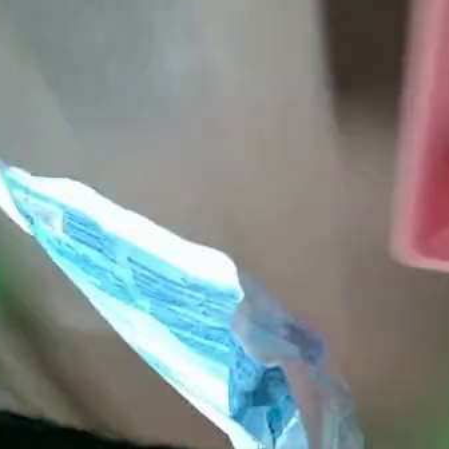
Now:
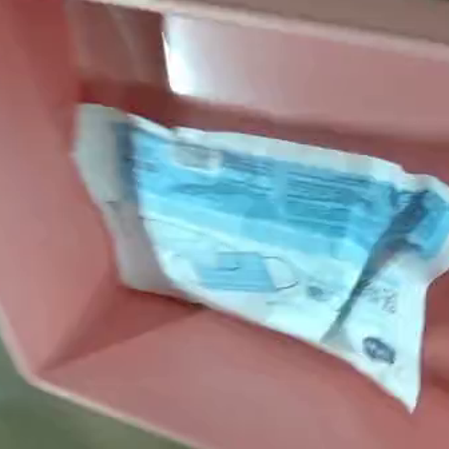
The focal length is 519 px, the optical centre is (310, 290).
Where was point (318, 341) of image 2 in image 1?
out of view
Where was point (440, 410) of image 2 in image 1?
out of view
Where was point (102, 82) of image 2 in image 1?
out of view
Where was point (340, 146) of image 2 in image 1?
out of view
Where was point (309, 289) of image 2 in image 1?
out of view
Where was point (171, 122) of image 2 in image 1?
out of view
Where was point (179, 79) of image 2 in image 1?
out of view
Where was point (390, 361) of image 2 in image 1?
out of view
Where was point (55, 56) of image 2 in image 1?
out of view
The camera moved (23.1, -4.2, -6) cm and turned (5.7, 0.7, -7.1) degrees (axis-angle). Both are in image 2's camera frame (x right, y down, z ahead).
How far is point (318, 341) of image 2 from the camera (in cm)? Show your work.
In image 1: out of view, so can't triangulate
Estimated depth ≈ 32.4 cm
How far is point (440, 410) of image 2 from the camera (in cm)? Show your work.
In image 1: out of view, so can't triangulate
Estimated depth ≈ 33.1 cm
